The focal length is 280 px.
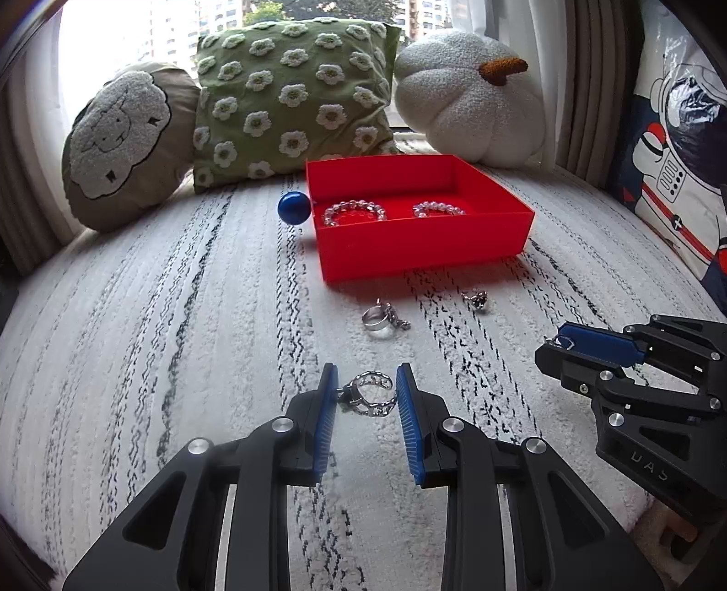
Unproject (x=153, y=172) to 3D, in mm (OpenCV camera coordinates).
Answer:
(-362, -215, 349)

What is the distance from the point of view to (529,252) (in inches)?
10.29

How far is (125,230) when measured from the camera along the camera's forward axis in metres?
0.352

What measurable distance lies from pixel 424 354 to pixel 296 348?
0.280 feet

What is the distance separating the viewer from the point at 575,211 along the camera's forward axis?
35.6 cm

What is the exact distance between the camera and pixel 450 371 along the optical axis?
0.168 meters

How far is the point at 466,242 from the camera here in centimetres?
22.4

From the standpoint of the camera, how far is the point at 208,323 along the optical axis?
19.9 centimetres

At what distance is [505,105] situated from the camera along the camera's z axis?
373 millimetres

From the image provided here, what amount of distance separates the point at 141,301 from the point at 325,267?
0.653 feet

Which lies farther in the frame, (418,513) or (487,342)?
(487,342)

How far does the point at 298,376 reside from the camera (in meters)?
0.168

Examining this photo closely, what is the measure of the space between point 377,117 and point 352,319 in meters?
0.376

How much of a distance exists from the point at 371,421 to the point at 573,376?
0.110 m

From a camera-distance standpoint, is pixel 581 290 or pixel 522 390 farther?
pixel 581 290

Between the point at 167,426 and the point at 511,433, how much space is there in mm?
214

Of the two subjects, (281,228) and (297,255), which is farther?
(281,228)

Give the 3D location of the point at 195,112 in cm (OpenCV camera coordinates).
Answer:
(-30.8, -34.0, 36.7)

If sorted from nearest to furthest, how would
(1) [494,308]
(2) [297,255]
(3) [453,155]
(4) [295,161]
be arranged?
(1) [494,308]
(2) [297,255]
(3) [453,155]
(4) [295,161]

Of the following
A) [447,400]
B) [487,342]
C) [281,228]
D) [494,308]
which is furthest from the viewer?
[281,228]

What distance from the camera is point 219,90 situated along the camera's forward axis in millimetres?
338

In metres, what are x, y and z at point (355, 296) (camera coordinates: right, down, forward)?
(-0.006, 0.001, 0.217)

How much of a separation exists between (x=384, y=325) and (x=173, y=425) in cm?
16.1
